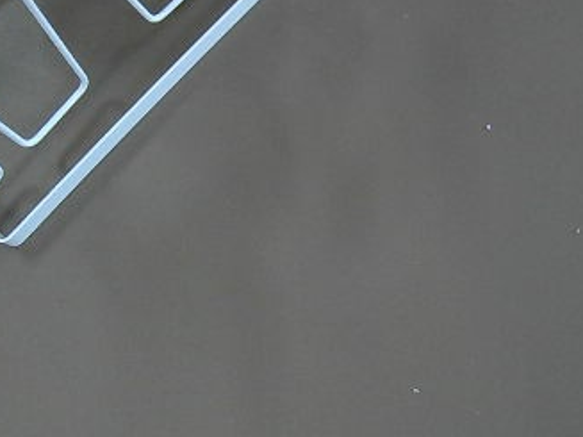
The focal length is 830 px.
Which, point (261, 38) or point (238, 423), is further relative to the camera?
point (261, 38)

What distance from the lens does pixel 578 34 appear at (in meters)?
0.40

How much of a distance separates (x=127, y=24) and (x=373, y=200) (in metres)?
0.15

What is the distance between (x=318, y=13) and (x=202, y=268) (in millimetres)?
139

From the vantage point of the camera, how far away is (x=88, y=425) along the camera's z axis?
395 millimetres

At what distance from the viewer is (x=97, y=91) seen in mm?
423

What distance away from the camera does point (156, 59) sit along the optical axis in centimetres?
42.3

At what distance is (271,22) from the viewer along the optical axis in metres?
0.42

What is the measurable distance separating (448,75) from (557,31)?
5.8 centimetres

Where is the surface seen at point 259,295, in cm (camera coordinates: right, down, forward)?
(-1.5, 3.7, 39.7)

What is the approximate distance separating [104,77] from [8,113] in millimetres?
51

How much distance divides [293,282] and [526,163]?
0.415ft

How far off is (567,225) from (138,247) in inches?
8.14

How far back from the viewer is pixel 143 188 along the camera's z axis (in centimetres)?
41.3

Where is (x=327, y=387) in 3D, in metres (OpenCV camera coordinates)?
(0.017, 0.080, 0.386)

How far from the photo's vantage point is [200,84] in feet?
1.37

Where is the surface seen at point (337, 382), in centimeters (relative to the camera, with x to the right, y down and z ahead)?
(2.2, 7.7, 38.6)

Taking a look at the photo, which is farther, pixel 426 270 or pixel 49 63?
pixel 49 63

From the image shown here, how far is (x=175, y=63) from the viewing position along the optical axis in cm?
42.1

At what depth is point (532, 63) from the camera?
0.40m
